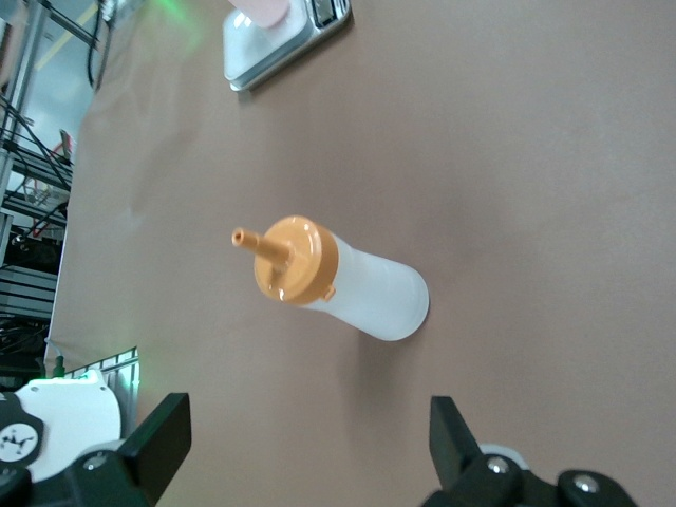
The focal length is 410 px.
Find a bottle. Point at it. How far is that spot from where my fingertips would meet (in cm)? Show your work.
Where the fingertips would meet: pixel (313, 404), depth ~ 16.4 cm
Bottle: pixel (306, 268), depth ~ 23.3 cm
Forward = object depth - fingertip depth = 23.3 - 16.4 = 6.9 cm
Right of the fingertips ~ -0.8 cm
Down from the fingertips ~ -5.2 cm
Total distance = sqrt(forward**2 + right**2 + down**2) = sqrt(6.9**2 + (-0.8)**2 + (-5.2)**2) = 8.7 cm
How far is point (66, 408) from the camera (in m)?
0.496
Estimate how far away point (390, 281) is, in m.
0.310
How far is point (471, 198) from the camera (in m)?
0.363
